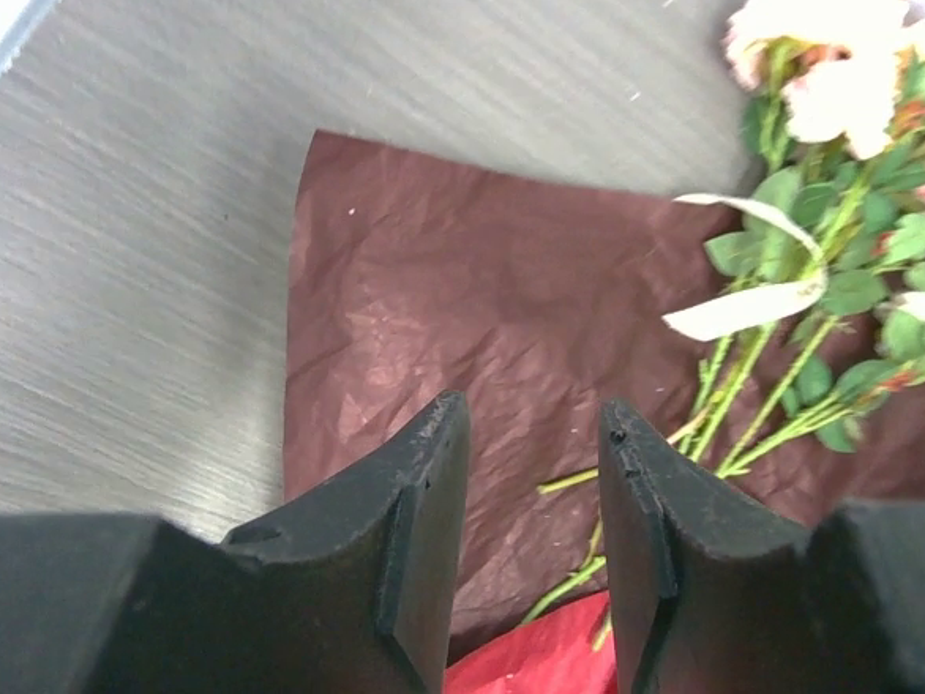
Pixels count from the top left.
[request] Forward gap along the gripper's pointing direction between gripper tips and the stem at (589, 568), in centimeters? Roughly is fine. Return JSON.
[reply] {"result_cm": 7}
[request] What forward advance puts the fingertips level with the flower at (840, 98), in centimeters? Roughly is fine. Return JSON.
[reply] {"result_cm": 31}
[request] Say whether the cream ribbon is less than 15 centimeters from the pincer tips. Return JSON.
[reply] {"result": false}
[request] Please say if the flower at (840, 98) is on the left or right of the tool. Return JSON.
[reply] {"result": "right"}
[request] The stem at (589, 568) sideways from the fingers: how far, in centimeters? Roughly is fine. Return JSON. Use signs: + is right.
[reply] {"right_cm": 3}
